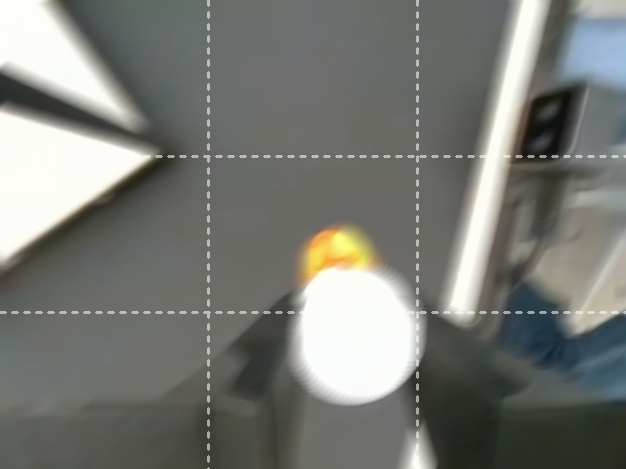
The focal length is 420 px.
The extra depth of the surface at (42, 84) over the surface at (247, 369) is 0.12 m.
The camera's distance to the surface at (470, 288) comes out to 0.27 m.
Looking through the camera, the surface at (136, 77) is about 0.23 m away.
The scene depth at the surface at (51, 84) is 0.18 m.
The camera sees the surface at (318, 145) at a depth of 0.25 m.
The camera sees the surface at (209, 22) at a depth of 0.23 m.
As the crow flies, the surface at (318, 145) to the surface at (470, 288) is 0.13 m.
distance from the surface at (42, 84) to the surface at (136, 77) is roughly 0.06 m
